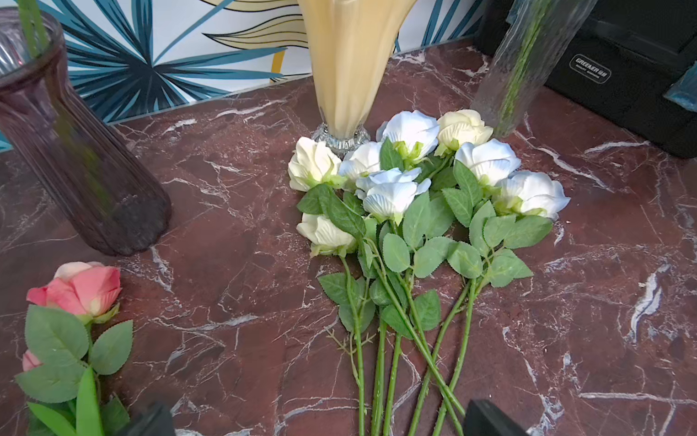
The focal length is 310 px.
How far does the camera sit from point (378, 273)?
0.335 meters

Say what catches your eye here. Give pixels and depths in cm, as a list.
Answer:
- pink bud (30,359): 25.1 cm

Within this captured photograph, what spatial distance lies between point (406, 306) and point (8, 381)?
416 mm

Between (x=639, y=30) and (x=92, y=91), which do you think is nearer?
(x=92, y=91)

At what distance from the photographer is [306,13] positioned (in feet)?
1.026

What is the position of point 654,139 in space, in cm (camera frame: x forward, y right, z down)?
(54.7, 48.0, -11.4)

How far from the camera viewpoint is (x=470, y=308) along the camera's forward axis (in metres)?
0.353

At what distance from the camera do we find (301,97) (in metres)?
0.543

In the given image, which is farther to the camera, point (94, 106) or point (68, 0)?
point (94, 106)

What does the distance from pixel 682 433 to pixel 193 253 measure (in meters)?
0.540

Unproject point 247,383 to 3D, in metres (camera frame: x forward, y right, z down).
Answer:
(0.293, -0.103, 0.157)

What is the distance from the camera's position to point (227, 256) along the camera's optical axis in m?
0.365

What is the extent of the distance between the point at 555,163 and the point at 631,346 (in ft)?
0.845

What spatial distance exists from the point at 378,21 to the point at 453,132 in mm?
201

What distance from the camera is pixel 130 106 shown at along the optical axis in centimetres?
49.1

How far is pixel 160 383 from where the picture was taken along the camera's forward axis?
282mm

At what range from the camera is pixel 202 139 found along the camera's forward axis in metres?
0.467

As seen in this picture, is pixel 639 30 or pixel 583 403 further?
pixel 639 30
